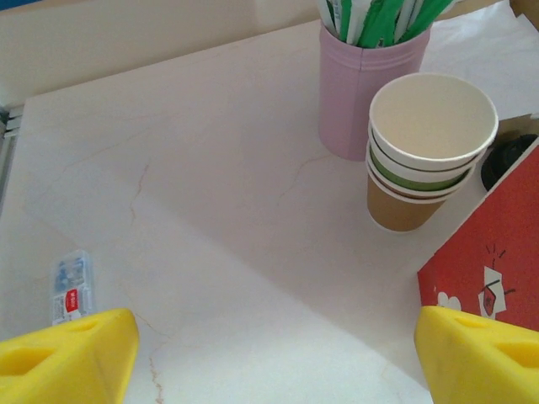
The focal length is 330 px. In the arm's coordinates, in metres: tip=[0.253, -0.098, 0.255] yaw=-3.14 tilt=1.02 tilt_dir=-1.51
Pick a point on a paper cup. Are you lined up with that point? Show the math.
Paper cup: at (433, 121)
Going straight down, the gripper lands at: (302, 385)
Gap right in the picture: about 0.129 m
Gap up in the picture: about 0.195 m
Picture right, in the arm's axes = (cos(yaw), sin(yaw)) = (cos(-3.14), sin(-3.14)) = (-1.000, -0.002)
Picture up, in the arm's axes = (-sin(yaw), cos(yaw)) = (0.002, -1.000)
Move = gap right * picture right + gap up * picture up = 0.129 * (-1.000, -0.002) + 0.195 * (0.002, -1.000) = (-0.129, -0.195) m
Goal = tip + move = (0.253, -0.098) + (-0.129, -0.195) = (0.124, -0.293) m
Distance to move = sqrt((-0.129)^2 + (-0.195)^2) = 0.234 m
Lined up (within 0.02 m)? 0.234 >= 0.02, so no
